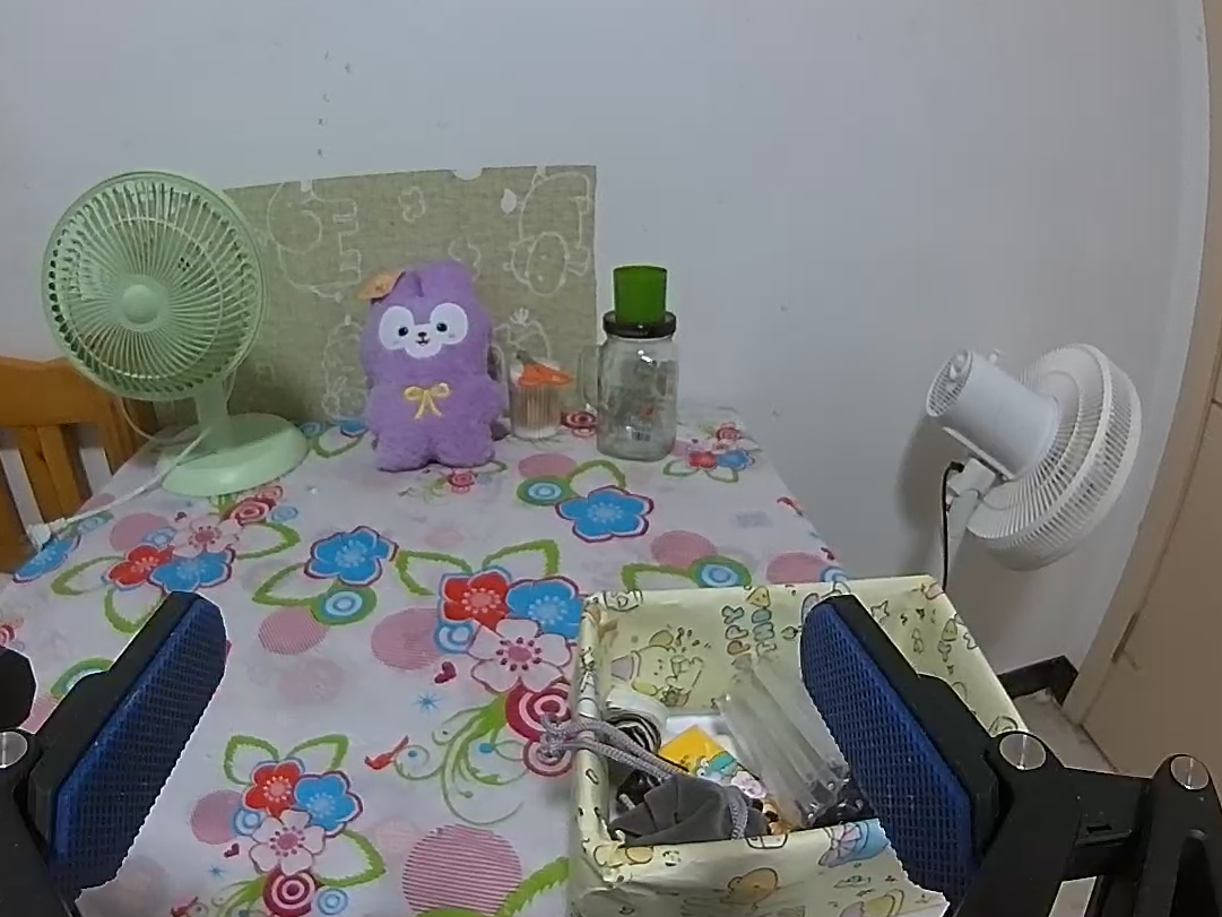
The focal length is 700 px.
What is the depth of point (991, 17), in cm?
64.3
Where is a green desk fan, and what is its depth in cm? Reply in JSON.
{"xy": [155, 287], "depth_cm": 53.6}
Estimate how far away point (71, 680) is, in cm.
39.6
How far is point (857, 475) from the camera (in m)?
0.869
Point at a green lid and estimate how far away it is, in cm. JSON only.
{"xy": [639, 287], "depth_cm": 64.1}
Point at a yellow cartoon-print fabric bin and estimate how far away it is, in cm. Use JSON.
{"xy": [676, 650], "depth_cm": 34.1}
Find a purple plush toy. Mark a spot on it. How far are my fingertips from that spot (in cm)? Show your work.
Where the fingertips would meet: at (517, 594), depth ~ 12.9 cm
Purple plush toy: at (425, 338), depth ~ 69.7 cm
Ahead = object depth - fingertip depth = 69.7 - 12.9 = 56.8 cm
Right of the fingertips ~ -8.7 cm
Down from the fingertips ~ -10.0 cm
Distance = sqrt(ahead**2 + right**2 + down**2) = sqrt(56.8**2 + (-8.7)**2 + (-10.0)**2) = 58.3 cm
